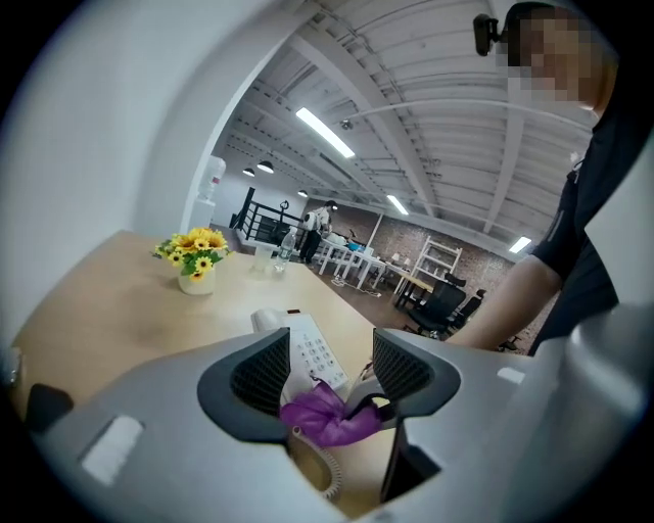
Input: Assess if pixel (206, 282) is at a larger distance from the camera than pixel (420, 369). Return a boolean.
Output: True
Input: What depth would a depth sensor at the camera report for pixel (449, 206) (feet)?
Output: 11.1
Input: Pixel (463, 193) or pixel (373, 228), farther from camera?
Output: pixel (373, 228)
Input: Tell me the distance from the camera to pixel (395, 239). Measure in feet.
Output: 16.3
Input: How far is pixel (206, 282) away from pixel (420, 369) (feet)?
Output: 1.6
Input: Give the depth of pixel (219, 207) relative to the camera. Measure in feet.
Output: 15.2
